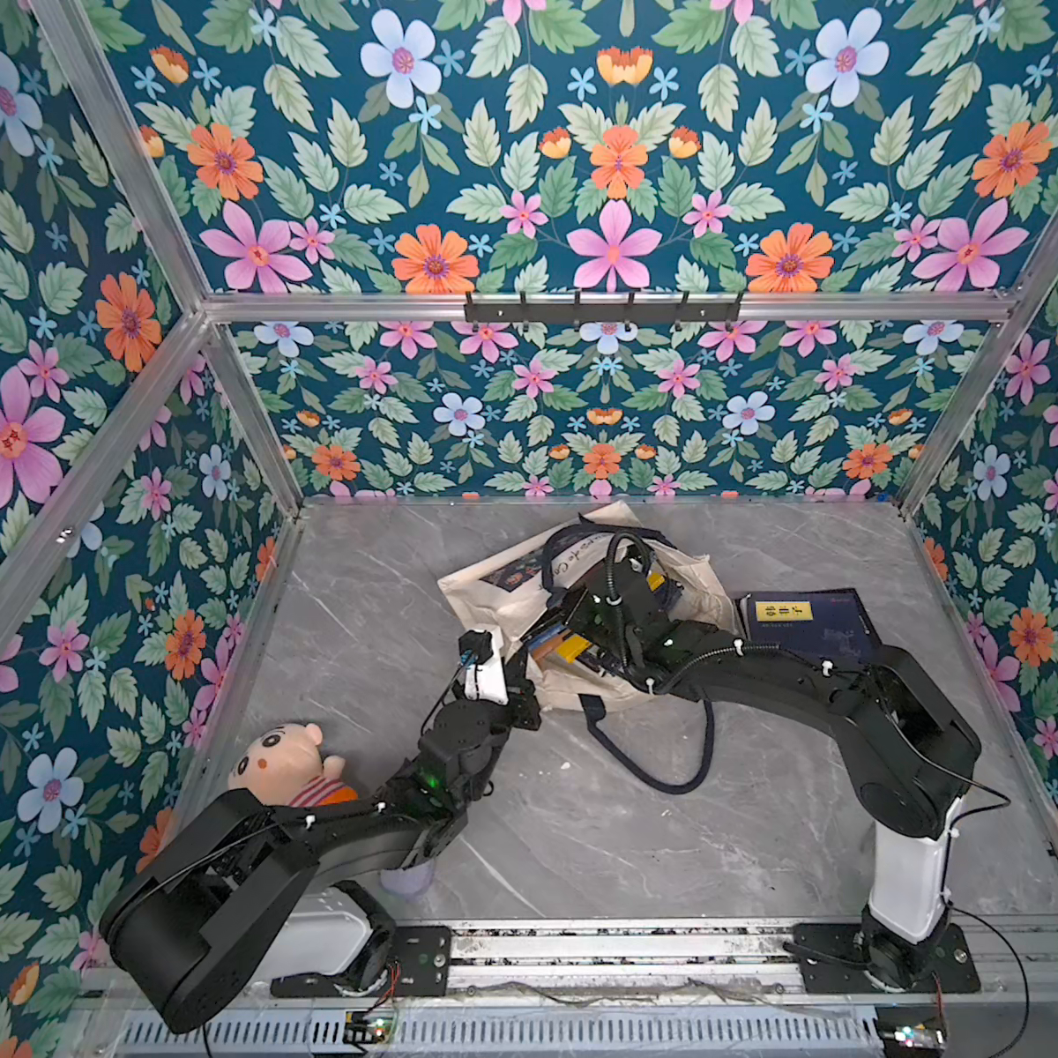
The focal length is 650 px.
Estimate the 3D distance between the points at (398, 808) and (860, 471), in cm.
101.8
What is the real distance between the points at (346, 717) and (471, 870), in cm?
29.3
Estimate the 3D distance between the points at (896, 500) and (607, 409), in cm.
60.0
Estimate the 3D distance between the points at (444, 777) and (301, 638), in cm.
51.0
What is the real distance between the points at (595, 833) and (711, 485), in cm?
68.5
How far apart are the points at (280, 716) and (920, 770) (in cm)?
83.4
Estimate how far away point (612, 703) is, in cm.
90.2
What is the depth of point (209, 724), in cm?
99.7
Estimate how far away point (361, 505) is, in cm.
124.5
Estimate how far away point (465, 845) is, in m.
0.842
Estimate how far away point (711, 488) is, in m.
1.247
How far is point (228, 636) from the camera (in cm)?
106.4
